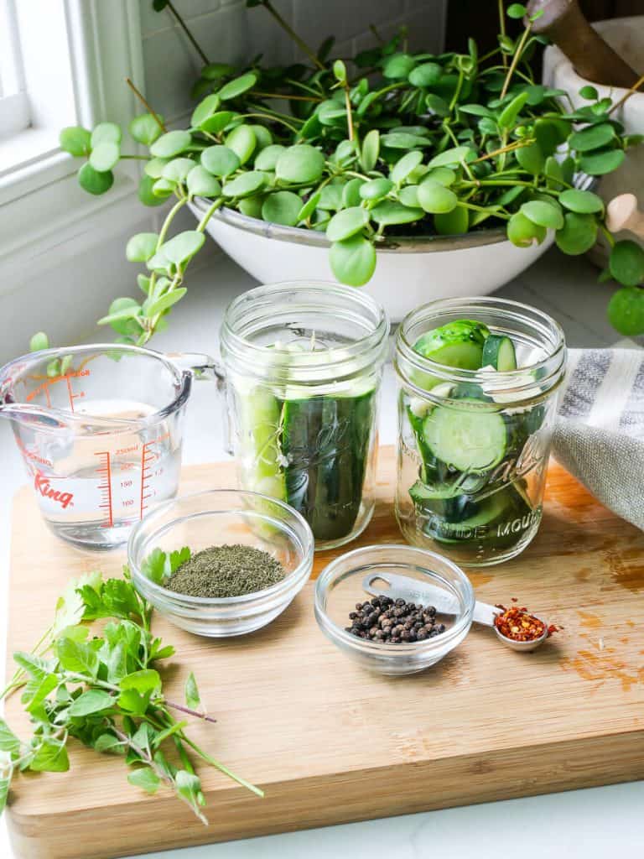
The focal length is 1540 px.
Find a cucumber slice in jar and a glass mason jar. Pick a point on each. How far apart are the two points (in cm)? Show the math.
Cucumber slice in jar: at (466, 437), depth ≈ 71.1 cm
Glass mason jar: at (309, 400), depth ≈ 71.6 cm
Offset across the image ≈ 7.5 cm
Depth offset = 71.6 - 71.1 = 0.5 cm
Total distance = √(offset across the image² + depth offset²) = √(7.5² + 0.5²) = 7.5 cm
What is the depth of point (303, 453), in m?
0.732
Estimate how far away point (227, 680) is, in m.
0.675
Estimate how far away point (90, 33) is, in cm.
86.2
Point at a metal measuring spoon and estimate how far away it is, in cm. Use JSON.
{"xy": [443, 604], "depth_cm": 71.3}
